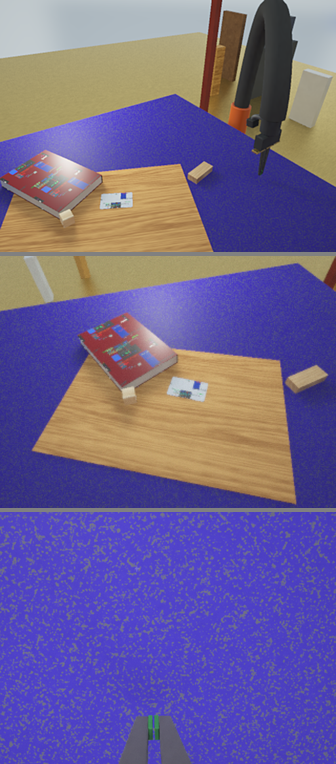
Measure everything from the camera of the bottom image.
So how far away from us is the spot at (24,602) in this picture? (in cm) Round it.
Depth: 15 centimetres.
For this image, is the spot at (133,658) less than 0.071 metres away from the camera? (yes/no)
no
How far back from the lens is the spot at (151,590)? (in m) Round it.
0.15 metres, roughly.
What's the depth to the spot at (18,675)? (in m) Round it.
0.15 metres from the camera.
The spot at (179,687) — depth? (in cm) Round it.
Somewhere near 16 centimetres.
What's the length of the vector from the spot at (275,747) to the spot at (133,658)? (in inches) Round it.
About 4 inches apart.
